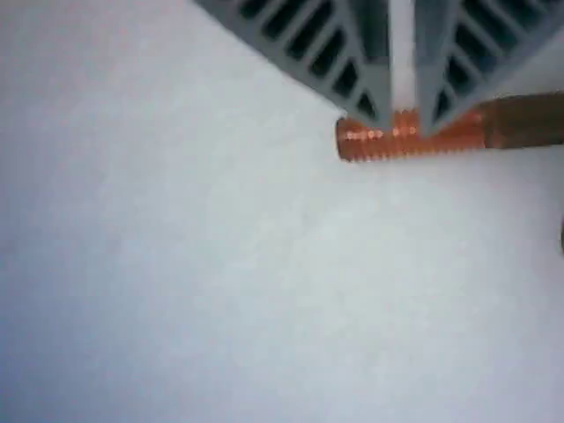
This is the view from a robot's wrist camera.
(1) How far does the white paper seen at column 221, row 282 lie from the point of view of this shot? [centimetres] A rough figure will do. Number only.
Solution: 19
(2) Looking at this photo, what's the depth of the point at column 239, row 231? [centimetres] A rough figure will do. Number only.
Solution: 20
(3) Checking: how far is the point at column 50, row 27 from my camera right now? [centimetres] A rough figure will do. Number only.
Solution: 25
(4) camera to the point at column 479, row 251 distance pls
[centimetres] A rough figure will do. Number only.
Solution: 19
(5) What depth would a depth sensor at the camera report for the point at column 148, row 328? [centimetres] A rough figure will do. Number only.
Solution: 18
